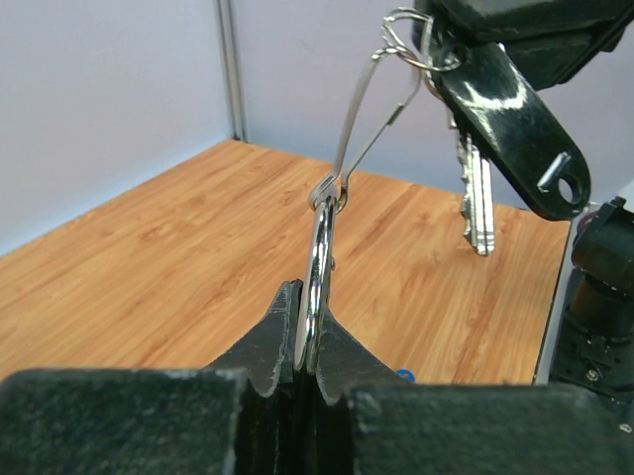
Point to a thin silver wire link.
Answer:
(370, 104)

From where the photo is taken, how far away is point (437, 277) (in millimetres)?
574

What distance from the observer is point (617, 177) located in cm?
68.6

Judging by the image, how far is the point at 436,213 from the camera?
0.708 m

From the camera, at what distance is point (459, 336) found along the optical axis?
19.26 inches

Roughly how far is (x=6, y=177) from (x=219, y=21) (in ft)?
1.712

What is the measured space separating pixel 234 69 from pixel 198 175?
0.281 meters

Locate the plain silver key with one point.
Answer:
(475,203)

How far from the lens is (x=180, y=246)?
636 millimetres

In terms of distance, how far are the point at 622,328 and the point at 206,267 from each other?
0.498 meters

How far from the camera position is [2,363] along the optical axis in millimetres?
457

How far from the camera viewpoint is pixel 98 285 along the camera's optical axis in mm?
565

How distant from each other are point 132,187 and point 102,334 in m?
0.386

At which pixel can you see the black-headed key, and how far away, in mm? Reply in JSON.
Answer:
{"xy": [513, 113], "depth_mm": 92}

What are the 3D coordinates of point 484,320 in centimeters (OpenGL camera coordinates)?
(19.7, -9.8, -50.9)

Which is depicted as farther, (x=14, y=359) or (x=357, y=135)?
(x=357, y=135)

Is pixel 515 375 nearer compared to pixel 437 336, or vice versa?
pixel 515 375

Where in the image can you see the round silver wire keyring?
[318, 259]

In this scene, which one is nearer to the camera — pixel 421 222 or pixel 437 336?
pixel 437 336

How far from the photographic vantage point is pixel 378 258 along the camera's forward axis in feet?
1.993

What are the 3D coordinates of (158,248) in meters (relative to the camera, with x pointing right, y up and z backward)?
(-0.237, -0.017, -0.633)
